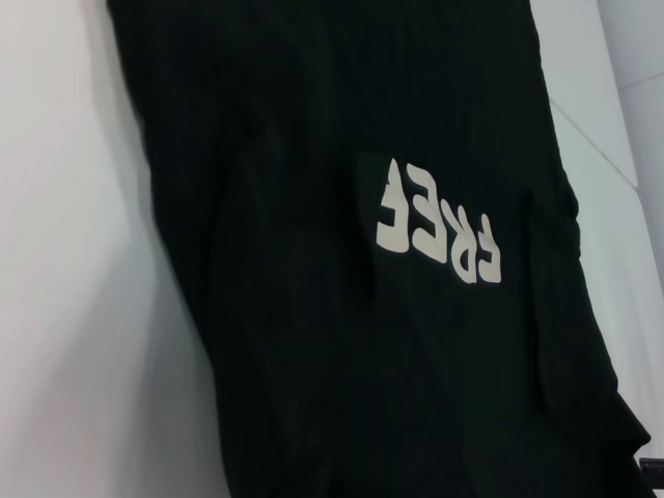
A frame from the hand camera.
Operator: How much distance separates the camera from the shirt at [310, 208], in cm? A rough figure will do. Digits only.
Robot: 25
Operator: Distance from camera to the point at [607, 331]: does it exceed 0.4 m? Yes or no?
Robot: yes
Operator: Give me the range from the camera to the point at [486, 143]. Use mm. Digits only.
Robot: 433
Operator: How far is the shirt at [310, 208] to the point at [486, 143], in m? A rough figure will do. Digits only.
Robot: 0.23
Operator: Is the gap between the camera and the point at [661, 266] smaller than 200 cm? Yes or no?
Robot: yes
